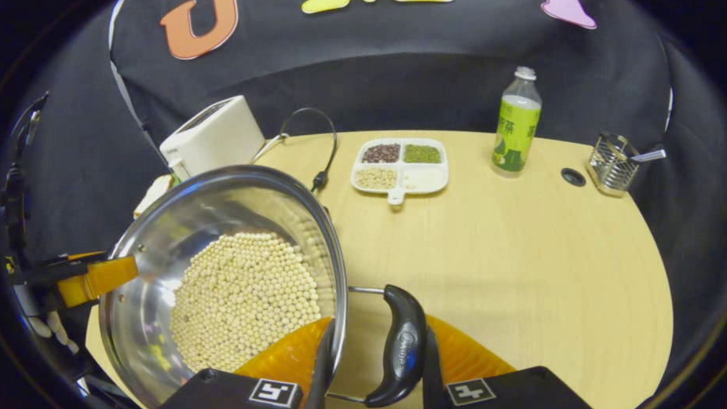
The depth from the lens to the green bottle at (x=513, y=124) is 31.8 cm.
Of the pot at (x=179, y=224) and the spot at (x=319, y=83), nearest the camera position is the pot at (x=179, y=224).
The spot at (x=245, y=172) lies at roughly 20.6 cm from the camera.
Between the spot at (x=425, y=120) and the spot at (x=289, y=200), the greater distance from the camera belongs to the spot at (x=425, y=120).
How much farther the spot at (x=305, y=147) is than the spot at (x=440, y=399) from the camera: 51.0 cm.
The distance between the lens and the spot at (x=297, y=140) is 60.5 cm.
